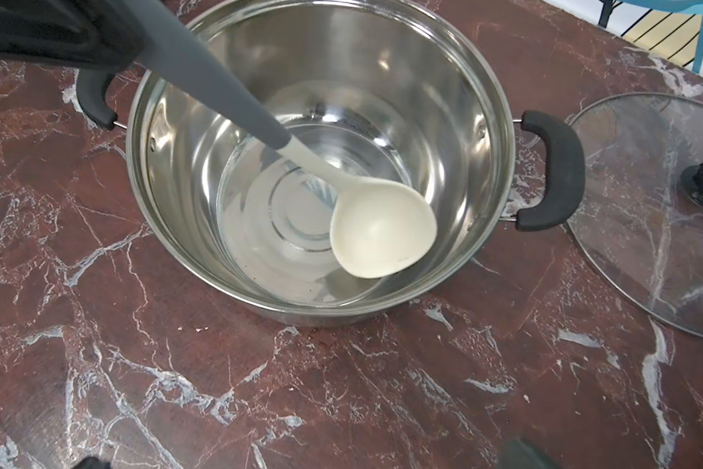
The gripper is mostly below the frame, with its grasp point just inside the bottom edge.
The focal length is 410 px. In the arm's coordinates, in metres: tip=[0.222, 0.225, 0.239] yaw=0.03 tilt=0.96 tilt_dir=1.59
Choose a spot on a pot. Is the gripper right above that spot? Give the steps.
Pot: at (363, 71)
Where the gripper would land: (300, 462)
Gap right in the picture ≈ 0.052 m
Gap up in the picture ≈ 0.288 m
Picture right, in the arm's axes = (cos(yaw), sin(yaw)) = (cos(0.03), sin(0.03)) = (1.000, 0.030)
Picture up, in the arm's axes = (-sin(yaw), cos(yaw)) = (-0.030, 1.000)
Move = gap right × picture right + gap up × picture up = 0.052 × (1.000, 0.030) + 0.288 × (-0.030, 1.000) = (0.043, 0.290) m
New position = tip + move = (0.222, 0.225) + (0.043, 0.290) = (0.265, 0.515) m
Length of the move = √(0.043² + 0.290²) = 0.293 m
Lined up (within 0.02 m)? 0.293 ≥ 0.02, so no
